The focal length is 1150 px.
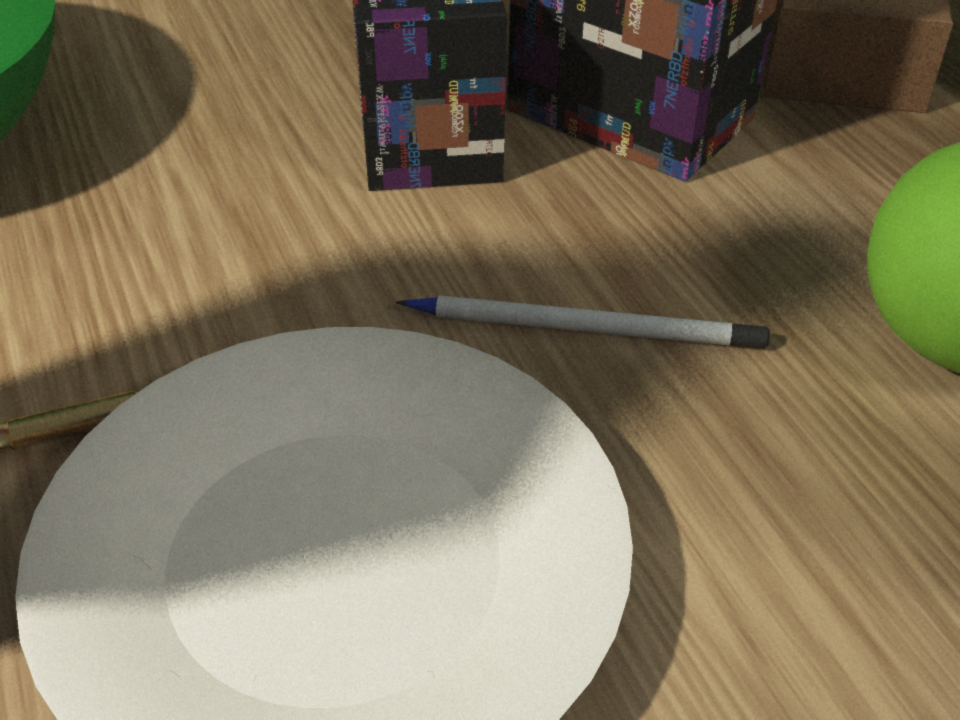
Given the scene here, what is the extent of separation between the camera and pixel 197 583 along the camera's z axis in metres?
0.34

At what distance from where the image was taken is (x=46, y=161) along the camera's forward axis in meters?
0.50

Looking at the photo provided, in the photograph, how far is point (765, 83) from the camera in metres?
0.54

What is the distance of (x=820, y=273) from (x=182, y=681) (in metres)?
0.28

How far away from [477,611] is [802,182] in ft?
0.85

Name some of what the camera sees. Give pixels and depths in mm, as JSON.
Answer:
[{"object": "pen", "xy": [593, 321], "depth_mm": 419}, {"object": "box", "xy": [432, 91], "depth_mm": 457}]

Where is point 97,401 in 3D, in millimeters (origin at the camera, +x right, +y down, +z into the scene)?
(-127, 14, 384)

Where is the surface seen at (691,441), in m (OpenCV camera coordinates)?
(0.071, 0.027, 0.386)

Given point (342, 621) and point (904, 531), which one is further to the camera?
point (904, 531)

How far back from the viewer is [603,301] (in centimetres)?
43.7

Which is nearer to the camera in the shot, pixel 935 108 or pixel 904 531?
pixel 904 531

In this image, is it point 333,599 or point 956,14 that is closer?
point 333,599

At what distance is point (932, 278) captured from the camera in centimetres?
37.0

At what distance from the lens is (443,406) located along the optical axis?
38.2 centimetres

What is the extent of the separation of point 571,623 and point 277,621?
0.08 m

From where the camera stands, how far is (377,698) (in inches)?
12.29

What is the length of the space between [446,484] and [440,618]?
5.0 centimetres

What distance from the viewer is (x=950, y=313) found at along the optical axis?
0.37 meters
